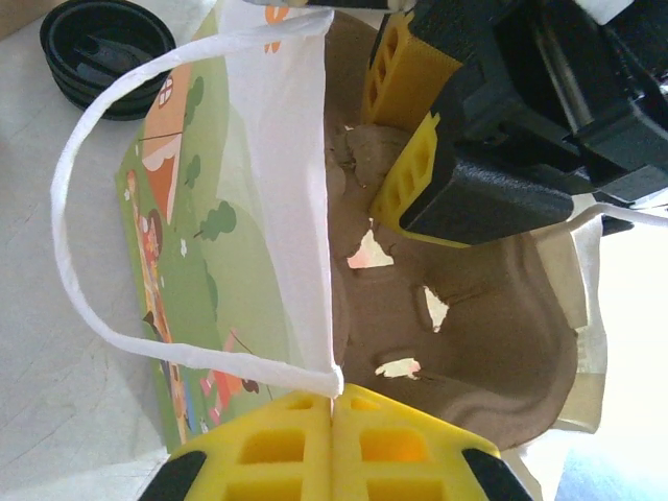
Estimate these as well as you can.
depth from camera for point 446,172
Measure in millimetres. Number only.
105
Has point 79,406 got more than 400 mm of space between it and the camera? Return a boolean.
false
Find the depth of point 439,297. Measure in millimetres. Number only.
177
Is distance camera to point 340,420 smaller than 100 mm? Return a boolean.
true
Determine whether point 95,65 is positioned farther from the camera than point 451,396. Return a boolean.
true
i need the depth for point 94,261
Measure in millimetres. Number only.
304
